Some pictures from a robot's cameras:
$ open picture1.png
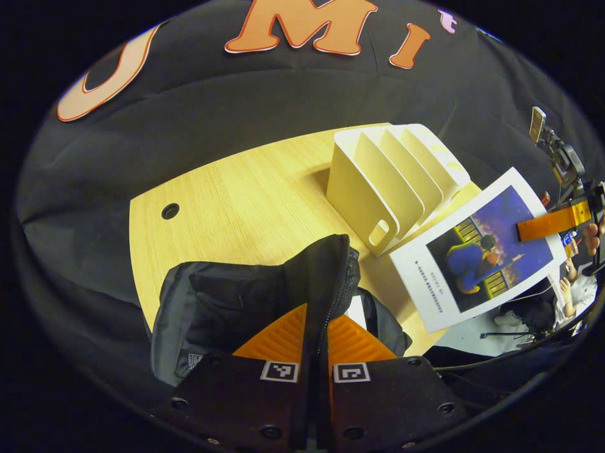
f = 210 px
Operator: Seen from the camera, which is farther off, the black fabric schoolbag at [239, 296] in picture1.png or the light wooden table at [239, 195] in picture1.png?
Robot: The farther one is the light wooden table.
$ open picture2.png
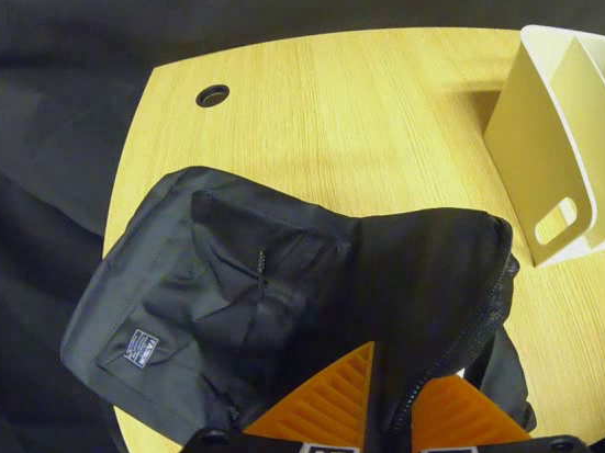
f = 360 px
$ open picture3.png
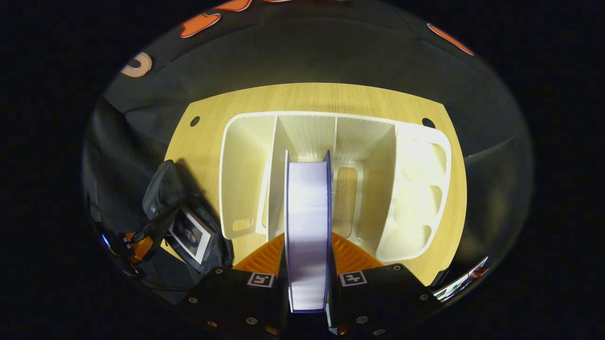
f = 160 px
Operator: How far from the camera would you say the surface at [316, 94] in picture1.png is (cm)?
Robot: 49.3 centimetres or so.
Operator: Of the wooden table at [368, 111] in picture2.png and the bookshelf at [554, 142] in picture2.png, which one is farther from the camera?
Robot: The wooden table is more distant.
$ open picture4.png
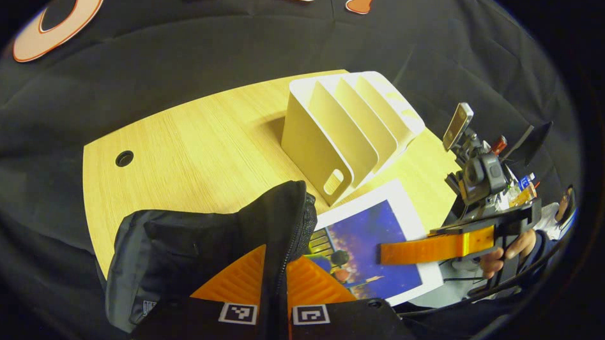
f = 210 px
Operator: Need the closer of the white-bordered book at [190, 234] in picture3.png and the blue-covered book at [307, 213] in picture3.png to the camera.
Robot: The blue-covered book is the nearer one.
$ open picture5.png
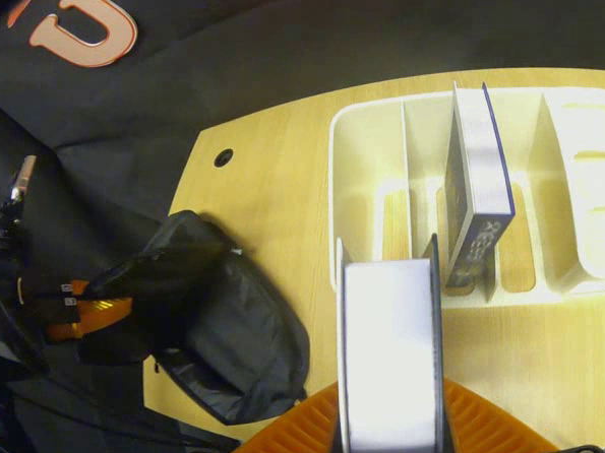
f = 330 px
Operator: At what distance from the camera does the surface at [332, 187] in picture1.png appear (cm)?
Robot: Its depth is about 46.4 centimetres.
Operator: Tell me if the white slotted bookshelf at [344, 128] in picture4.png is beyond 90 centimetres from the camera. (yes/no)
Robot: No
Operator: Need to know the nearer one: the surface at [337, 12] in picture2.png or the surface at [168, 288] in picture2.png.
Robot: Should be the surface at [168, 288] in picture2.png.
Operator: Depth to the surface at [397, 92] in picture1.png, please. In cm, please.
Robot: It's 56.8 centimetres away.
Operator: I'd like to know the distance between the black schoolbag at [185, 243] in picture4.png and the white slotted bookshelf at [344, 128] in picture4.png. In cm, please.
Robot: About 39.3 centimetres.
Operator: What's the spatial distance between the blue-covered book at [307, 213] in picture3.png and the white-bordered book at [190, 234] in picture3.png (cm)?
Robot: About 43.3 centimetres.
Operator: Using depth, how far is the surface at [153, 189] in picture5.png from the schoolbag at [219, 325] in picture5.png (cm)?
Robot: I get 73.8 centimetres.
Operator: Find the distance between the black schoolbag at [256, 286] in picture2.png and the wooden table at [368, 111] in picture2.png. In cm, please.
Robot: 32.2 centimetres
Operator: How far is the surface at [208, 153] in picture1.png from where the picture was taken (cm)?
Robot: Close to 53.1 centimetres.
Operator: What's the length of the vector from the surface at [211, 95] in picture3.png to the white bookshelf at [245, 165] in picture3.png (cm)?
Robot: I'd say 45.7 centimetres.
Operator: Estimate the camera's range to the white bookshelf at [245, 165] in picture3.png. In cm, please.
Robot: The camera is 28.2 centimetres from the white bookshelf at [245, 165] in picture3.png.
